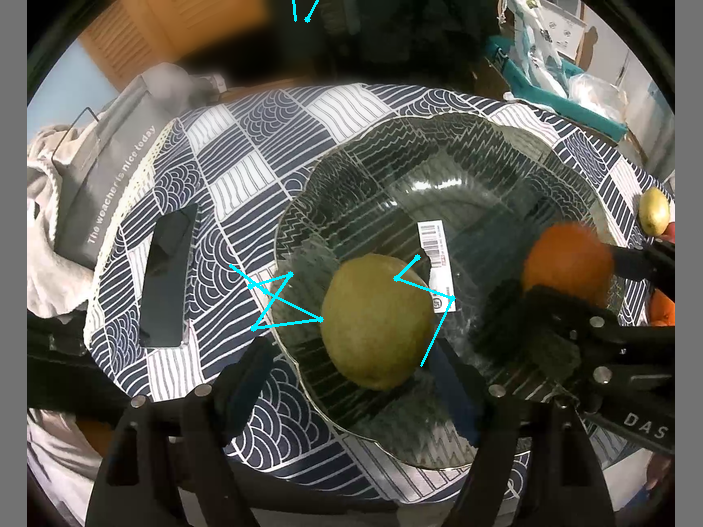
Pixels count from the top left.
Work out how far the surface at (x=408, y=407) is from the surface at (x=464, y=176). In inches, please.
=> 7.5 inches
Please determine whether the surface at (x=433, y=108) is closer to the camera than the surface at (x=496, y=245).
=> no
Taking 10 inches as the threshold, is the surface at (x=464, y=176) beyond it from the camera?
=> no
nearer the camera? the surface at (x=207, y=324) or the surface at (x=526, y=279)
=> the surface at (x=526, y=279)
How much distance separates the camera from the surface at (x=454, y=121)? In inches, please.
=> 6.6 inches
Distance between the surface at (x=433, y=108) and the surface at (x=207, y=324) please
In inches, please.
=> 12.2 inches
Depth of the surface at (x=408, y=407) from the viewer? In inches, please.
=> 5.6 inches
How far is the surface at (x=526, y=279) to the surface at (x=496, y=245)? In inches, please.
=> 3.0 inches
